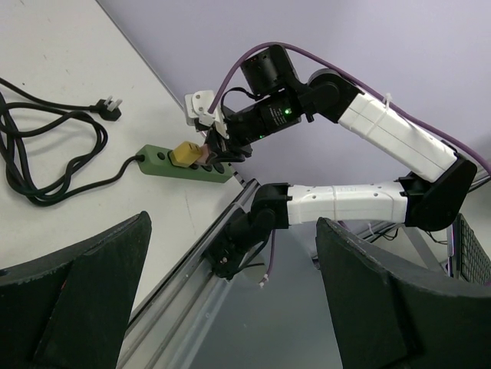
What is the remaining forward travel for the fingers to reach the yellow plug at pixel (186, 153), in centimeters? Close to 30.3cm.
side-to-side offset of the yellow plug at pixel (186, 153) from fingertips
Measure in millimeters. Roughly 101mm left.
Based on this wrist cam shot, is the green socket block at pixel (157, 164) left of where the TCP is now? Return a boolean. true
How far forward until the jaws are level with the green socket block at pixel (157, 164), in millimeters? 277mm forward.
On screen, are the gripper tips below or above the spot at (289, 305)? The gripper tips appear above the spot at (289, 305) in the picture.
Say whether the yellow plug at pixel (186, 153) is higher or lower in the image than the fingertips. In the image, the yellow plug at pixel (186, 153) appears higher than the fingertips.
